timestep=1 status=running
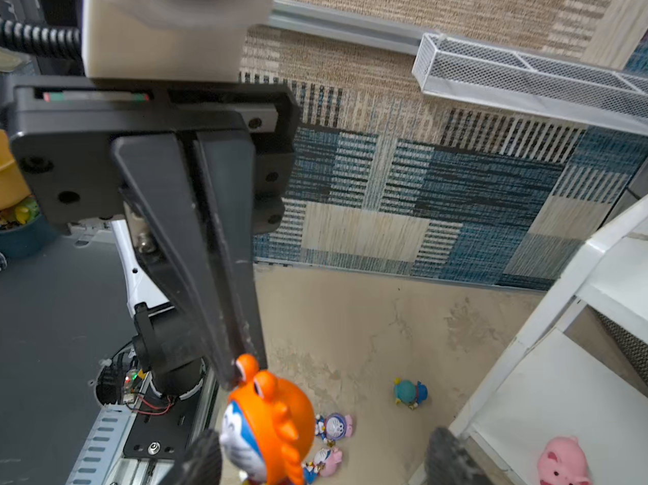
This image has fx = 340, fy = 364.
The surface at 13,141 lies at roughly 10.0 centimeters from the camera.
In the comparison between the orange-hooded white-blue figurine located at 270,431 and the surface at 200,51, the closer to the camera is the orange-hooded white-blue figurine located at 270,431.
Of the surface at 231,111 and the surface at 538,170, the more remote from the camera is the surface at 538,170.
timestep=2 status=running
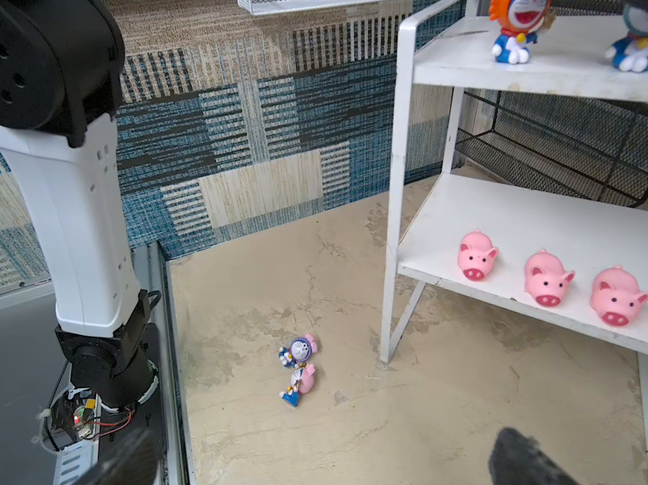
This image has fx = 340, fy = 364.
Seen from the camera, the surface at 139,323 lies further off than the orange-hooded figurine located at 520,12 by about 16.8 centimeters.
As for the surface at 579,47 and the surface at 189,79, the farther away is the surface at 189,79.
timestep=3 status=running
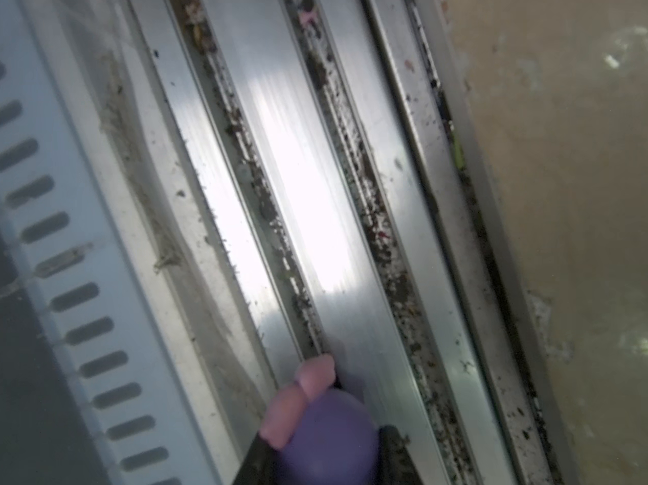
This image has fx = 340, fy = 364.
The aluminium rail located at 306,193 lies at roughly 10.0 centimeters from the camera.
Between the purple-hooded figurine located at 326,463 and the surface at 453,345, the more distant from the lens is the surface at 453,345.
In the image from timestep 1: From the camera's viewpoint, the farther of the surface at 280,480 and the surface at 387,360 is the surface at 387,360.
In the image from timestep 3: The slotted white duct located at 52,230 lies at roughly 10.7 centimeters from the camera.
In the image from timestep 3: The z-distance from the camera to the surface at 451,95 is 9.3 centimeters.
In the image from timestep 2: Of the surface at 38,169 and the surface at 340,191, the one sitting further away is the surface at 340,191.
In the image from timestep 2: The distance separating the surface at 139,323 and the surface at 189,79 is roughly 39.5 centimeters.
